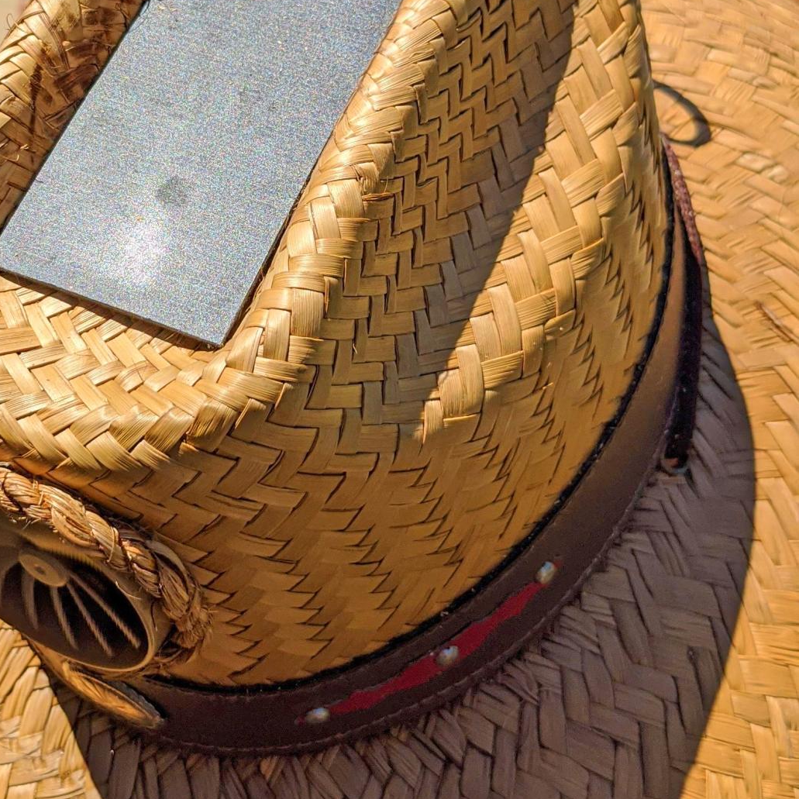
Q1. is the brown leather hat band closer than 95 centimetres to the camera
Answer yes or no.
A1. Yes

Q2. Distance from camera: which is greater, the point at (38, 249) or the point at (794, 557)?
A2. The point at (794, 557)

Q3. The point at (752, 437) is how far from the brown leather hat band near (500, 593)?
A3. Roughly 8.9 centimetres

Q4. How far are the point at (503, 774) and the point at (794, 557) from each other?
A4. Roughly 8.8 centimetres

